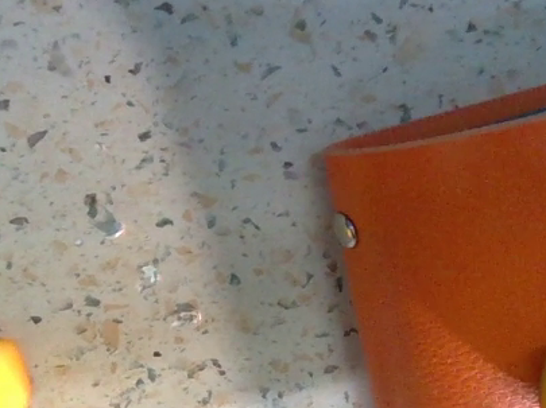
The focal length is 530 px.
What's the z-distance of pixel 41,269 from the camera?
(A) 83.7 centimeters
(B) 9.2 centimeters
(C) 19.2 centimeters
(D) 40.1 centimeters
(B) 9.2 centimeters
Guess how far pixel 263,81 is from the lens.
(A) 9.1 centimeters
(B) 6.5 centimeters
(C) 12.9 centimeters
(A) 9.1 centimeters
Less than 20 centimeters from the camera: is that where the card holder at 514,287 is?
(A) No
(B) Yes
(B) Yes
